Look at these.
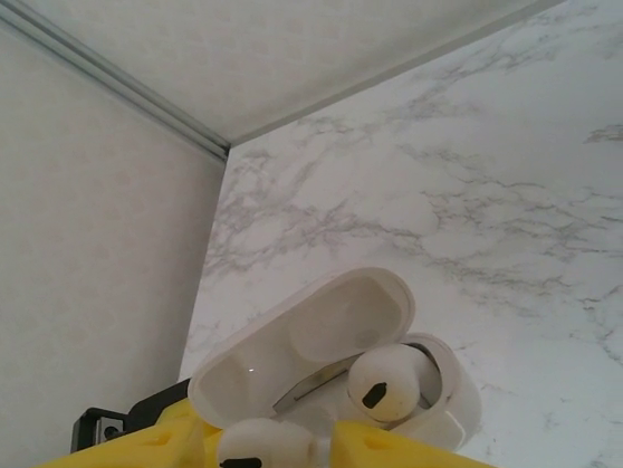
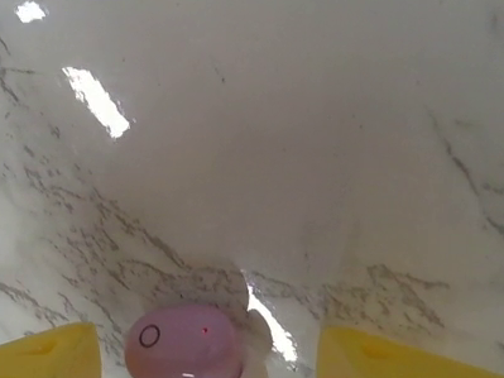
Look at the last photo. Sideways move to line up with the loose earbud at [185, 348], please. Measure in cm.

Left: 0.5cm

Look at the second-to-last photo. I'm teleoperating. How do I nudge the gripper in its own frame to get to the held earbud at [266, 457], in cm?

Left: 0.1cm, then down: 0.5cm, then back: 0.2cm

